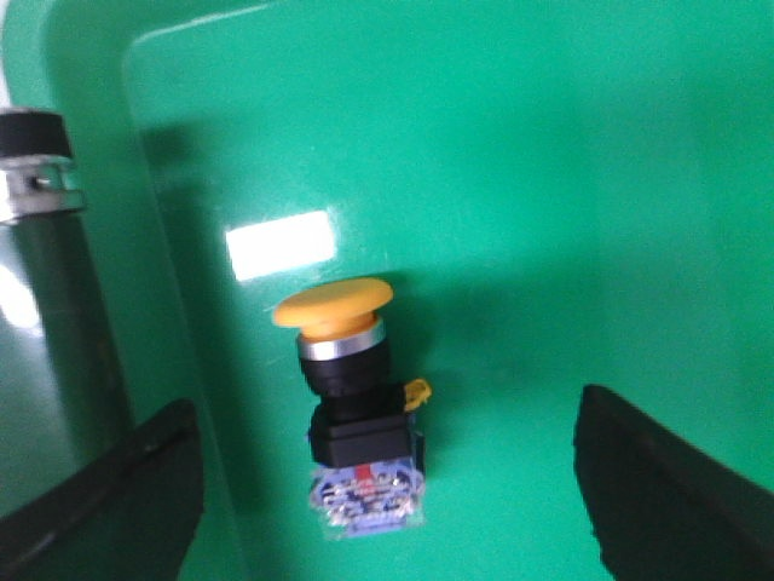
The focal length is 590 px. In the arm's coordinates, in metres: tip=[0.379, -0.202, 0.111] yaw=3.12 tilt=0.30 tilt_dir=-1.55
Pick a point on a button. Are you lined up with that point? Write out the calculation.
Button: at (348, 387)
Going straight down, the gripper lands at: (399, 350)
Error right in the image ≈ -0.016 m
Error up in the image ≈ -0.005 m
Image right, in the arm's axes = (cos(yaw), sin(yaw)) = (cos(3.12), sin(3.12)) = (-1.000, 0.022)
Image up, in the arm's axes = (-sin(yaw), cos(yaw)) = (-0.022, -1.000)
Move = error right × image right + error up × image up = -0.016 × (-1.000, 0.022) + (-0.005) × (-0.022, -1.000) = (0.016, 0.005) m
New position = tip + move = (0.379, -0.202) + (0.016, 0.005) = (0.395, -0.197) m
Length of the move = √(0.016² + 0.005²) = 0.017 m
Lined up (within 0.02 m)? 0.017 < 0.02, so yes
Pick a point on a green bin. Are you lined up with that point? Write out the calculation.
Green bin: at (508, 182)
Going straight down, the gripper lands at: (399, 350)
Error right in the image ≈ 0.039 m
Error up in the image ≈ 0.058 m
Image right, in the arm's axes = (cos(yaw), sin(yaw)) = (cos(3.12), sin(3.12)) = (-1.000, 0.022)
Image up, in the arm's axes = (-sin(yaw), cos(yaw)) = (-0.022, -1.000)
Move = error right × image right + error up × image up = 0.039 × (-1.000, 0.022) + 0.058 × (-0.022, -1.000) = (-0.040, -0.057) m
New position = tip + move = (0.379, -0.202) + (-0.040, -0.057) = (0.339, -0.259) m
Length of the move = √((-0.040)² + (-0.057)²) = 0.070 m
Lined up (within 0.02 m)? 0.070 ≥ 0.02, so no
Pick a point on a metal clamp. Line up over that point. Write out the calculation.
Metal clamp: at (44, 191)
Going straight down, the gripper lands at: (399, 350)
Error right in the image ≈ -0.085 m
Error up in the image ≈ 0.052 m
Image right, in the arm's axes = (cos(yaw), sin(yaw)) = (cos(3.12), sin(3.12)) = (-1.000, 0.022)
Image up, in the arm's axes = (-sin(yaw), cos(yaw)) = (-0.022, -1.000)
Move = error right × image right + error up × image up = -0.085 × (-1.000, 0.022) + 0.052 × (-0.022, -1.000) = (0.084, -0.054) m
New position = tip + move = (0.379, -0.202) + (0.084, -0.054) = (0.463, -0.256) m
Length of the move = √(0.084² + (-0.054)²) = 0.100 m
Lined up before moving (within 0.02 m)? 0.100 ≥ 0.02, so no
